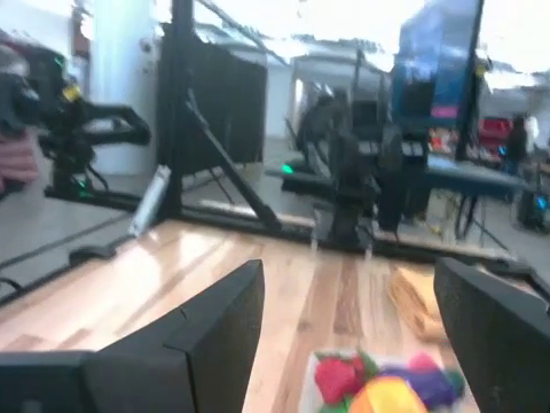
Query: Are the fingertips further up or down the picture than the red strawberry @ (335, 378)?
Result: In the picture, the fingertips appear further up.
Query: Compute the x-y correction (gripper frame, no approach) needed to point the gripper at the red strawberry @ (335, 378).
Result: The alignment correction needed for the red strawberry @ (335, 378) in the gripper's own frame is 0.4 cm right and 16.4 cm down.
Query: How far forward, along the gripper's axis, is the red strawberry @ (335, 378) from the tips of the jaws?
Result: Along where the gripper points, the separation between its tips and the red strawberry @ (335, 378) is 12.4 cm.
